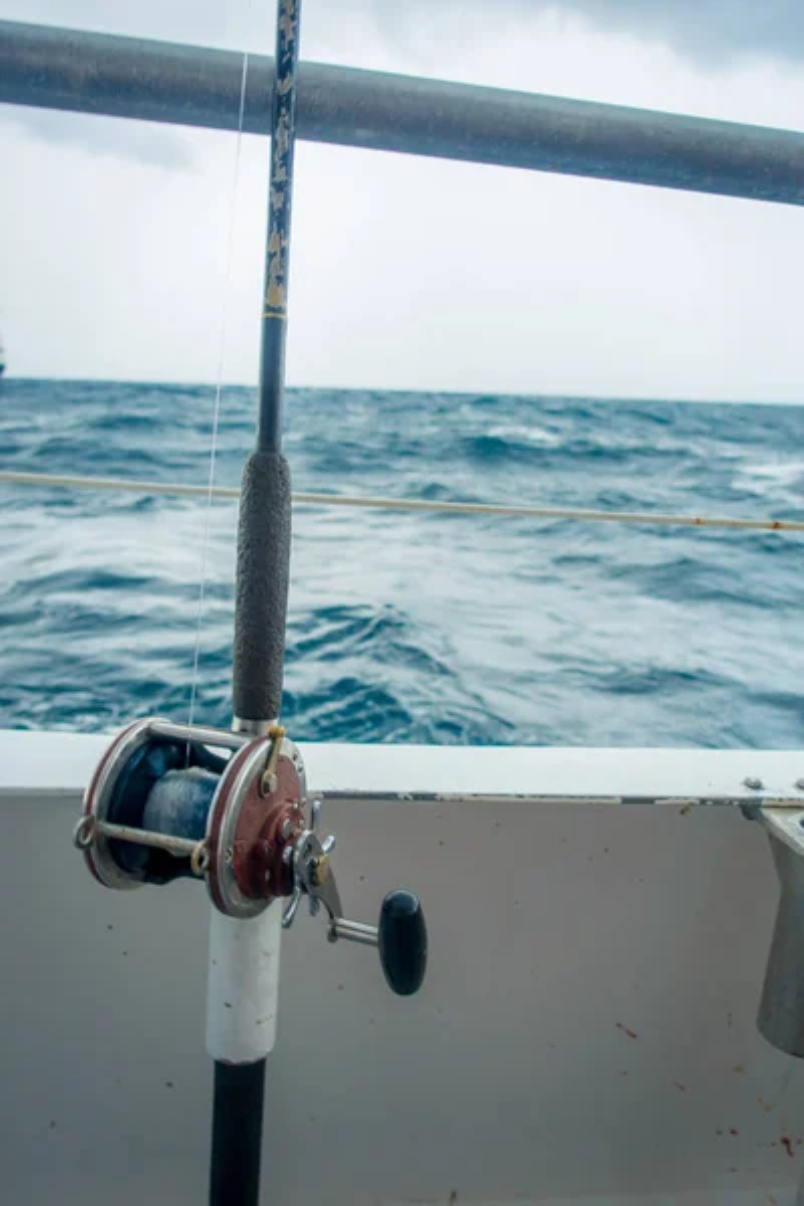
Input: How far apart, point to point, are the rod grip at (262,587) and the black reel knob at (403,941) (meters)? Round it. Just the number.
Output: 0.22
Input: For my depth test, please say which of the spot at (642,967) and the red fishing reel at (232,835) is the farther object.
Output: spot at (642,967)
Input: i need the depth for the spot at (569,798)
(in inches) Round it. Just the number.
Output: 48
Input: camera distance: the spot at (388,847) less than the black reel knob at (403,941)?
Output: no
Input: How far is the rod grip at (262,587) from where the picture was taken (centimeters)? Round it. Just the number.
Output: 94
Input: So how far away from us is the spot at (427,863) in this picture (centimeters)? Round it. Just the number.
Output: 123
